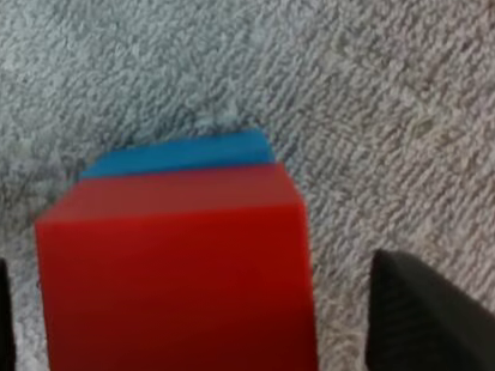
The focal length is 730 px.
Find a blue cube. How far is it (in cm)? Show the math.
Pixel: (176, 153)
Opposite edges: (96, 161), (270, 146)
Size in the image = √((270 - 96)² + (161 - 146)²) = 175 px
Real size ≈ 3.8 cm
Distance from the camera = focal length · real size / size in the image = 730 · 3.8 / 175 = 15.9 cm
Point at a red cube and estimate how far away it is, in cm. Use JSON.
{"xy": [176, 295], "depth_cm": 10.3}
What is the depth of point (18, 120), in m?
0.174
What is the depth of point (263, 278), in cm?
10.3
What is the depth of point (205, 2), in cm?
16.7
